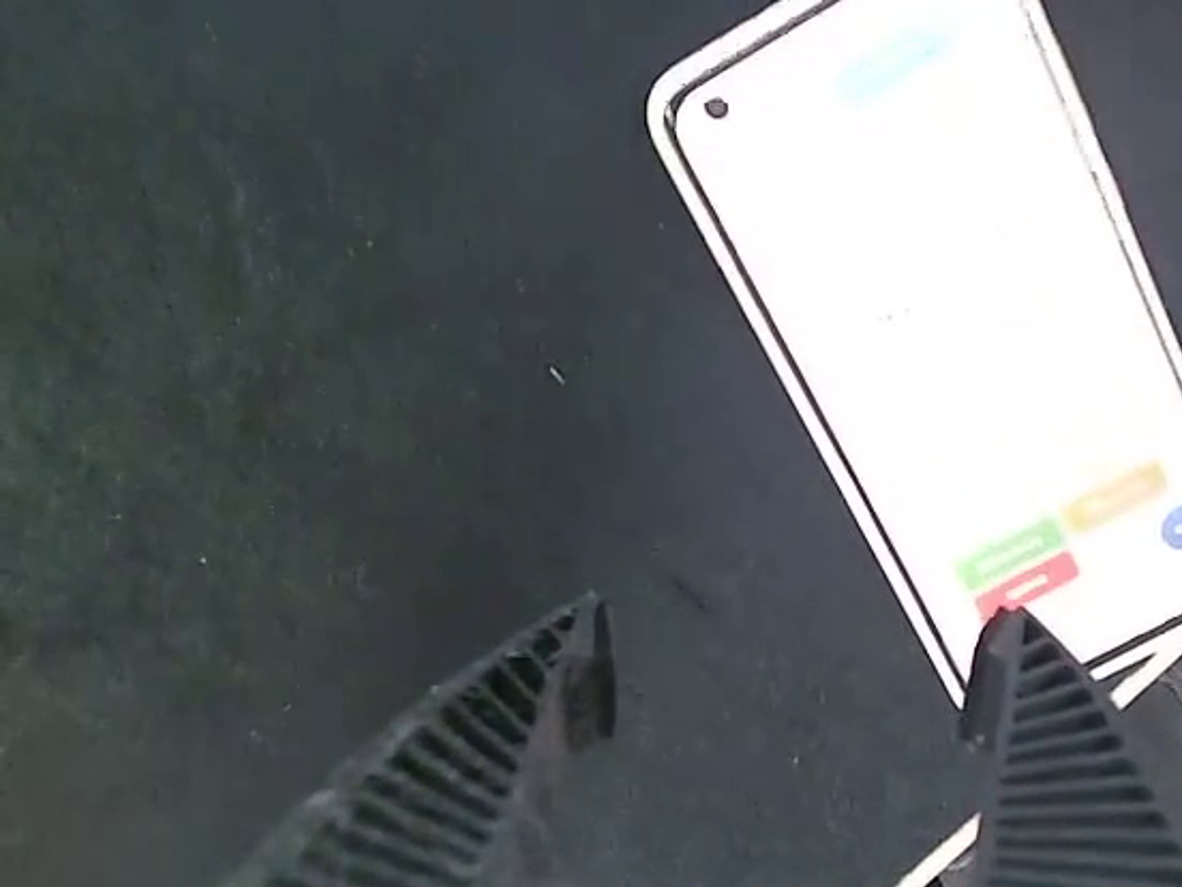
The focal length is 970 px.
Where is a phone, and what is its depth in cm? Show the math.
Location: (943, 322)
Edge pixels: (805, 427), (1139, 248)
Span in the image = sqrt((1139 - 805)^2 + (427 - 248)^2) = 379 px
Physical span ≈ 7.8 cm
Distance = focal length * physical span / span in the image = 970 * 7.8 / 379 = 20.0 cm
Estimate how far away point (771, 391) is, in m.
0.213
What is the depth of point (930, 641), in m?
0.230
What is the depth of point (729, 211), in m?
0.201
